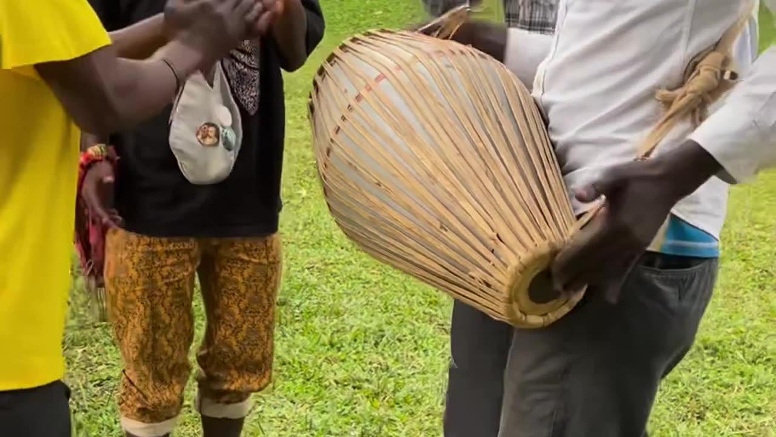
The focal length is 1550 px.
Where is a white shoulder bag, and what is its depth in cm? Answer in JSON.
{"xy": [205, 129], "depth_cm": 299.8}
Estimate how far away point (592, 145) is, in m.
2.371
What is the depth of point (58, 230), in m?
2.400
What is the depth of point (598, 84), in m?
2.362
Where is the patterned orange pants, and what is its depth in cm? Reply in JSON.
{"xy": [171, 323], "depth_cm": 323.9}
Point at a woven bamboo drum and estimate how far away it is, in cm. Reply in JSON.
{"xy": [442, 170], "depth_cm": 239.5}
